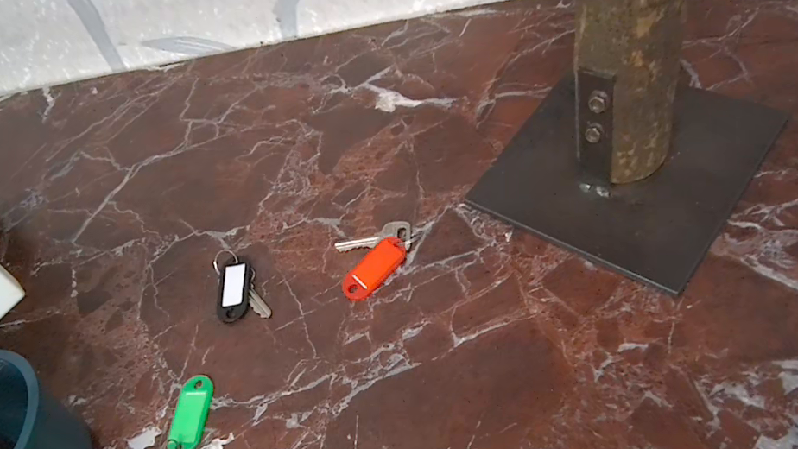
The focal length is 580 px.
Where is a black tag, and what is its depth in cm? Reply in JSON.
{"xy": [238, 272], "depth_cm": 40.0}
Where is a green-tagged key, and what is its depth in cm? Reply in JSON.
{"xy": [186, 430], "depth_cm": 34.7}
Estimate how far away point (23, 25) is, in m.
0.606
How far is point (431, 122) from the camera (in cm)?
43.9
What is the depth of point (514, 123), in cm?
41.7
